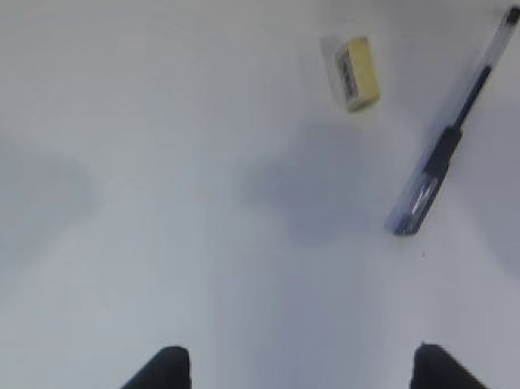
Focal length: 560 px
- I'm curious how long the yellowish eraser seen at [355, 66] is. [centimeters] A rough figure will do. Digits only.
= 3
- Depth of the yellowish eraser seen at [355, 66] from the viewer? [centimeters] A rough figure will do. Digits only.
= 29
